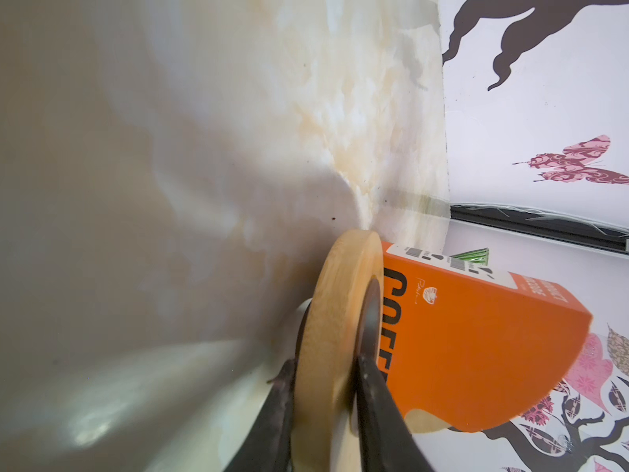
Q: Range to the spot at pixel <416, 107>? Roughly is fine.
A: 21 cm
Q: How far off is the spot at pixel <532, 357> from the spot at pixel <416, 107>? Roughly is fine.
A: 18 cm
Q: Could you work out the distance between the spot at pixel <499, 270> and the spot at pixel <274, 67>? Roughly is fine.
A: 17 cm
Q: The spot at pixel <364, 30> and the spot at pixel <268, 107>: which of them is farther from the lens?
A: The spot at pixel <364, 30>
Q: Give me the direct distance from the spot at pixel <268, 107> to the spot at pixel <505, 165>. Roughly is fine.
A: 59 cm
Q: From the camera, how far is the spot at pixel <499, 270>? Roughly is fine.
A: 16 cm
